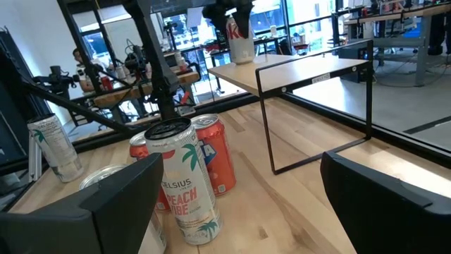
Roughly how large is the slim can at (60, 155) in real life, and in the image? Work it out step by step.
Actual size ~ 16.9 cm
Edges: (39, 116), (73, 180)
Size in pixels = sqrt((73 - 39)**2 + (180 - 116)**2) = 72 px
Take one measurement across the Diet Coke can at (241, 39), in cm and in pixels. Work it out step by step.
Actual size ~ 6.6 cm
Edges: (228, 41), (252, 38)
Size in pixels = sqrt((252 - 228)**2 + (41 - 38)**2) = 24 px
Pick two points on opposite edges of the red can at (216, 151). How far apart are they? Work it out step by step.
Actual size ~ 12.9 cm
Edges: (205, 115), (228, 190)
Size in pixels = sqrt((228 - 205)**2 + (190 - 115)**2) = 78 px
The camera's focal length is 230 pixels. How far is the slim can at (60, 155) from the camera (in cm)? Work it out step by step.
Distance from the camera = focal length * actual size / size in pixels = 230 * 16.9 / 72 = 54.0 cm
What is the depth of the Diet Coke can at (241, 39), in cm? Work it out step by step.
Distance from the camera = focal length * actual size / size in pixels = 230 * 6.6 / 24 = 63.2 cm
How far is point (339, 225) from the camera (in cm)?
27.3
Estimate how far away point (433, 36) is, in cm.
262.5
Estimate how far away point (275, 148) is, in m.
0.470
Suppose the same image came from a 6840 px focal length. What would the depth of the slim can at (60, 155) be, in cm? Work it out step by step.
Distance from the camera = focal length * actual size / size in pixels = 6840 * 16.9 / 72 = 1605.5 cm
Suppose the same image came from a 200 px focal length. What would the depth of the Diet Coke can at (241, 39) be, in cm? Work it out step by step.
Distance from the camera = focal length * actual size / size in pixels = 200 * 6.6 / 24 = 55.0 cm
